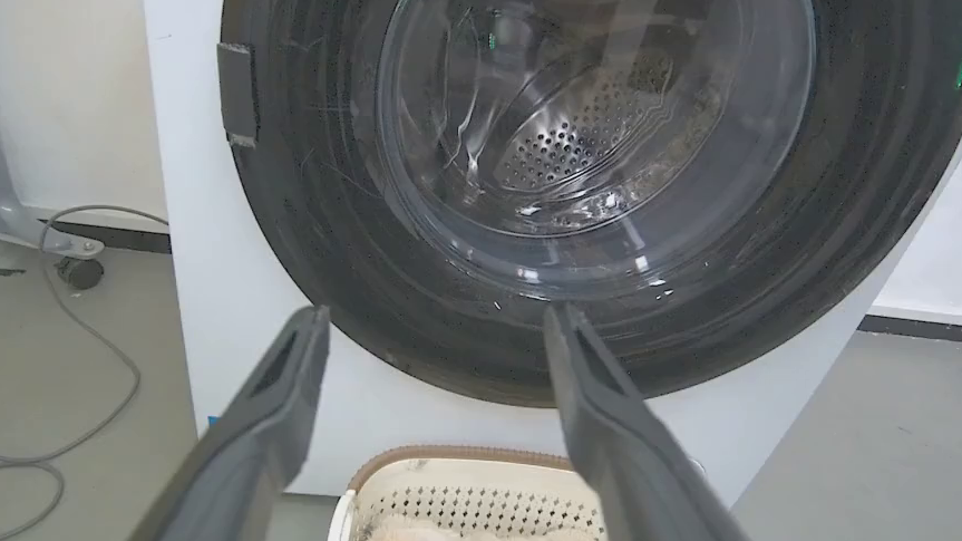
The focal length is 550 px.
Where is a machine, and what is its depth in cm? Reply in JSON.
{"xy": [520, 106], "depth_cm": 44.5}
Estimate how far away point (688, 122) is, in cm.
44.6
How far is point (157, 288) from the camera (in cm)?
97.1
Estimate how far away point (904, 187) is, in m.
0.385
